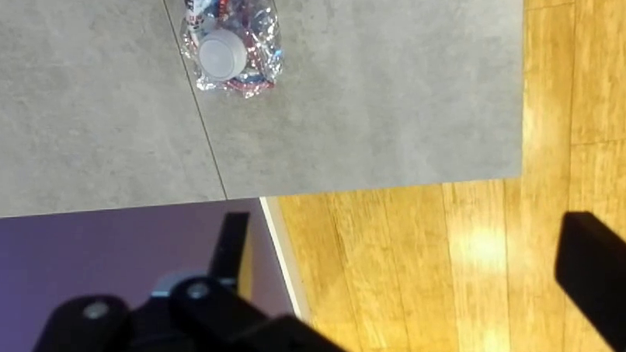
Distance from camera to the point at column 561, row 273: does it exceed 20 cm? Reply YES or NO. NO
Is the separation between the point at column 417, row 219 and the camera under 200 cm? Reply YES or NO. YES
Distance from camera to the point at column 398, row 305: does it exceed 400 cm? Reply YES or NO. NO
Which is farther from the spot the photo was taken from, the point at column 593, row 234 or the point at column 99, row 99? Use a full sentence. Between the point at column 593, row 234 and the point at column 99, row 99, the one lying at greater depth is the point at column 99, row 99.
